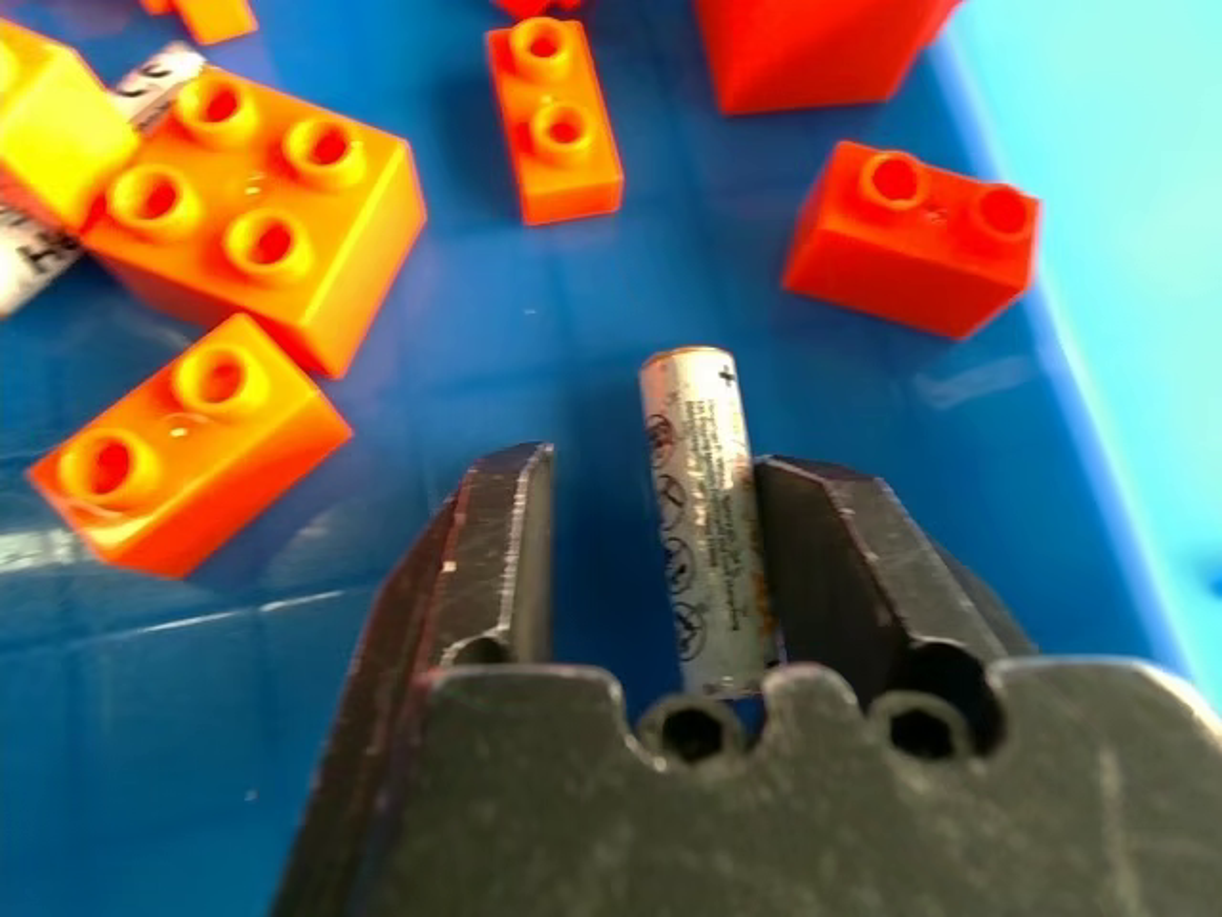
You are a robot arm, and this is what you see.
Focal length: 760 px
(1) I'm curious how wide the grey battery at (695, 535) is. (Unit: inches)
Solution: 0.5
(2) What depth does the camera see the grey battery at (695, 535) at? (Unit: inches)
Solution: 4.2
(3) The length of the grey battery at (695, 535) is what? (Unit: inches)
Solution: 2.0
